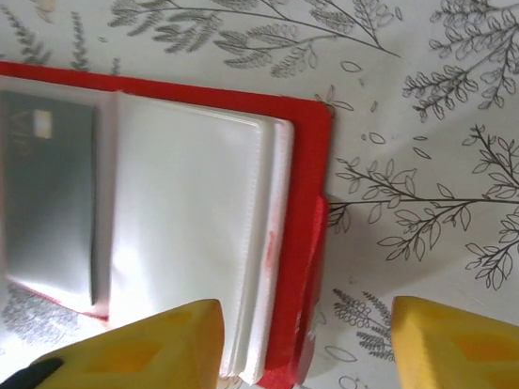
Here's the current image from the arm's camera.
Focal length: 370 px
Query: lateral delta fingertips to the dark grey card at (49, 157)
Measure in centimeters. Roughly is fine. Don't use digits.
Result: Left: ten centimetres.
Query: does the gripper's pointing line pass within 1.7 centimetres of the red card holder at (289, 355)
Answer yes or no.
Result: No.
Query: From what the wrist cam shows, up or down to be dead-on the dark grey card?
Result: Up.
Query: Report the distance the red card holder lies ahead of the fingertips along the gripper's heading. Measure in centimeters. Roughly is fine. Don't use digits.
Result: Two centimetres.
